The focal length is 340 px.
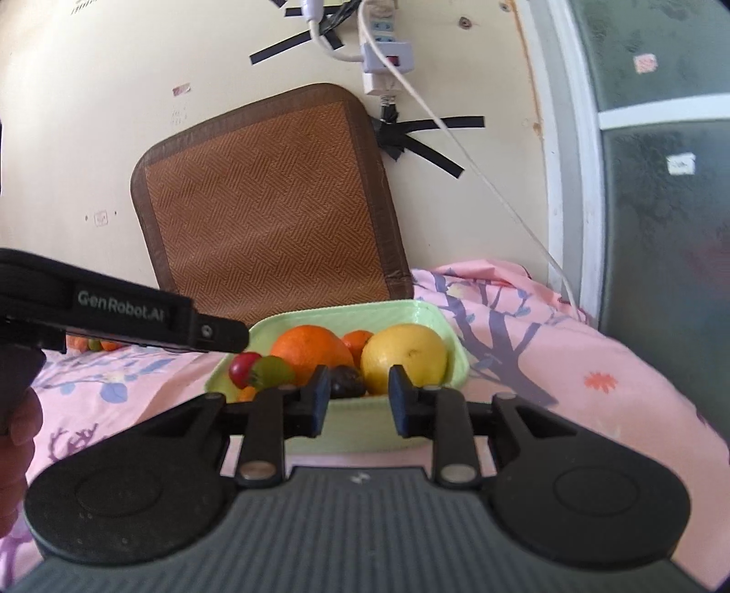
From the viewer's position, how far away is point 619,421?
0.172 meters

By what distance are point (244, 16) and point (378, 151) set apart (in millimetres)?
323

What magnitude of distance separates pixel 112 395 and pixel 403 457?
31.9cm

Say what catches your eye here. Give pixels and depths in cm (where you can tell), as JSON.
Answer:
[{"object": "red fruit", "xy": [240, 365], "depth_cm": 23.2}, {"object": "yellow fruit", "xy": [405, 356]}, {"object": "green fruit", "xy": [273, 371], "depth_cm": 21.2}, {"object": "light green bowl", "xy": [346, 310], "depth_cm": 33.7}, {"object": "dark fruit", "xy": [346, 381], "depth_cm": 20.3}]

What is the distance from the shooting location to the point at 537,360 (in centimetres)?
27.4

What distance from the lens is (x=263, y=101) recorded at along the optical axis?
419 mm

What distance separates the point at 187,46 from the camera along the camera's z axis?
1.287 ft

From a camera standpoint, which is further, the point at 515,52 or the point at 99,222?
the point at 99,222

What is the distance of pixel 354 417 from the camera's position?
7.17 inches

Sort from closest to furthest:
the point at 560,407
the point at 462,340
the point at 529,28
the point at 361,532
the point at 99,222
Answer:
the point at 361,532
the point at 560,407
the point at 462,340
the point at 529,28
the point at 99,222

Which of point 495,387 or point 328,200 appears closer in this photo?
point 495,387

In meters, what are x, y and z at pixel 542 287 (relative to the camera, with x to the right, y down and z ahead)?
(0.265, -0.007, 0.436)

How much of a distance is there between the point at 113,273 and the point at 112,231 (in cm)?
7.5

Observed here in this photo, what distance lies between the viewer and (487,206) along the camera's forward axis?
48.0 cm

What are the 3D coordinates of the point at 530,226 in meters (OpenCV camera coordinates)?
(0.278, -0.107, 0.489)

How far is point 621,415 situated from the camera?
0.177 meters

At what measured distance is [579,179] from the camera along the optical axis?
41.7cm

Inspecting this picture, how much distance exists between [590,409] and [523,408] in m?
0.178
